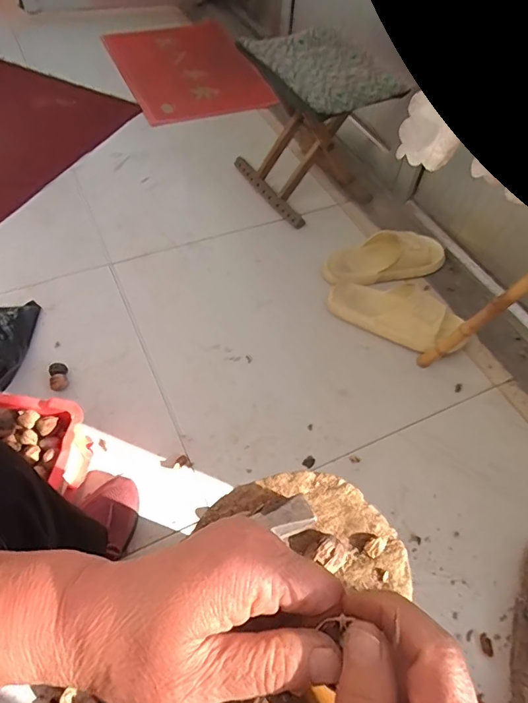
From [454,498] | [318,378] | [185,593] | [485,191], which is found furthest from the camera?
[485,191]

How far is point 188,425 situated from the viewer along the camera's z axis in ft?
2.697

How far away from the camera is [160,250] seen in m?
1.061

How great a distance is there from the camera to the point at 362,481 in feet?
2.568

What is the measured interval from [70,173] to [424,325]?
952 millimetres

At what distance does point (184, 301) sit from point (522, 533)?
749 millimetres

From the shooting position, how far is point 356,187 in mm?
1225

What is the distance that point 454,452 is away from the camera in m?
0.824

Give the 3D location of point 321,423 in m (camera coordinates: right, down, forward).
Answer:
(0.104, 0.131, 0.836)

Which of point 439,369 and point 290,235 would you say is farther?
point 290,235

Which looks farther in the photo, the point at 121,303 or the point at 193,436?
the point at 121,303

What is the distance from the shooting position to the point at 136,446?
0.800 metres

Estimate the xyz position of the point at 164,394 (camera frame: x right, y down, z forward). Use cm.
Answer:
(-18.4, 7.9, 84.5)

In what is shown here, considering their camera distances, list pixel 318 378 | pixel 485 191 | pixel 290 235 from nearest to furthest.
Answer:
pixel 318 378, pixel 485 191, pixel 290 235

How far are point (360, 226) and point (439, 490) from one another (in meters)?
0.630

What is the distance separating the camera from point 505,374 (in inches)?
36.83

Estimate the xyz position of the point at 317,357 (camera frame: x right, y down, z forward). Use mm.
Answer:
(106, 12, 906)

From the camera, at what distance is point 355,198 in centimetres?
124.3

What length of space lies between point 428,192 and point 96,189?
31.98 inches

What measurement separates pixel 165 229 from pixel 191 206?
4.33 inches

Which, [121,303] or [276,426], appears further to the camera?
[121,303]

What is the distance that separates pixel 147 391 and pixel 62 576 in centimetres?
65.8

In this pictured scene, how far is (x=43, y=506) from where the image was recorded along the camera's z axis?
12.69 inches
